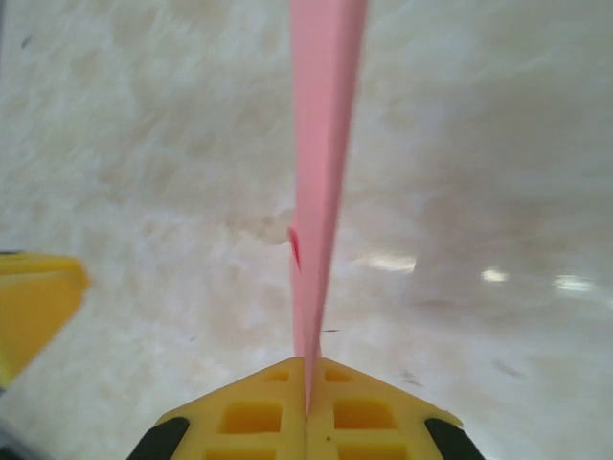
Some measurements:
Give the 3D distance separating the spot at pixel (x=598, y=331) and the spot at pixel (x=595, y=149). A rough figure will do.
~90 millimeters.
The spot at pixel (x=275, y=55) is how far from the spot at pixel (x=55, y=438)? A rough figure will do.
~435 millimeters.
From this vantage point, how far off is the spot at pixel (x=587, y=184)? A rough figure will do.
~188 millimeters.
Given the spot at pixel (x=55, y=438) and the spot at pixel (x=349, y=154), return the one farther from the camera.
The spot at pixel (x=55, y=438).
Give the 3D distance separating the spot at pixel (x=587, y=184) and the spot at pixel (x=349, y=154). A rough figure will do.
~133 millimeters.
Need depth of the spot at pixel (x=275, y=55) from the camera. A rough figure will do.
~284 millimeters.
